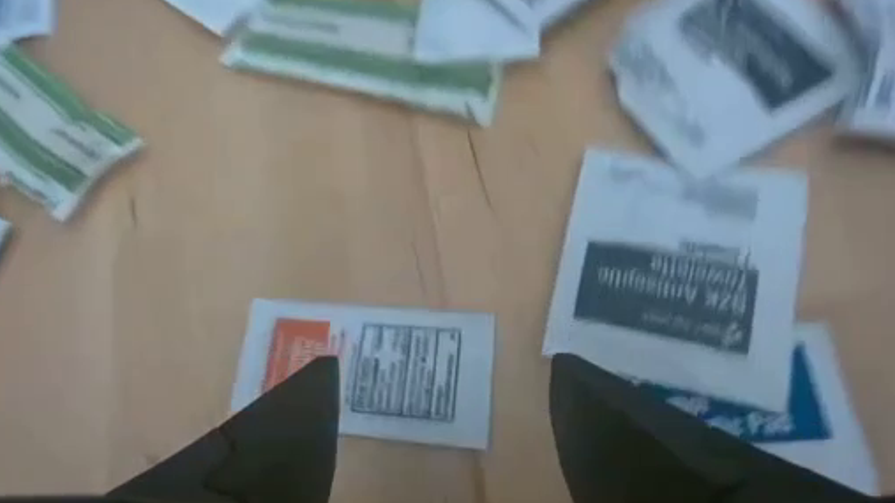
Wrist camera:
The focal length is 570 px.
The gripper lines up with the white antiseptic towelette packet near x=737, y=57 by moving to the right.
To place the long greenish strip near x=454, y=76 at the white antiseptic towelette packet, the robot would have to move it horizontally to the right in the image.
